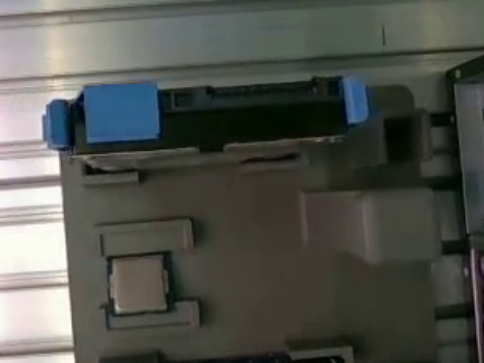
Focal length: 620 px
Q1. Which one's further back, the chip or the disk?
Options: the chip | the disk
A1. the chip

Q2. Distance between the chip near (x=137, y=282) and the disk near (x=207, y=105) please
Options: 16 centimetres | 9 centimetres | 3 centimetres | 5 centimetres
A2. 16 centimetres

Q3. More than 7 centimetres wide: is that true of the chip?
Options: No | Yes
A3. No

Q4. How far away does the holder sit from the point where this was shot?
Options: 5 centimetres | 37 centimetres | 19 centimetres | 10 centimetres
A4. 37 centimetres

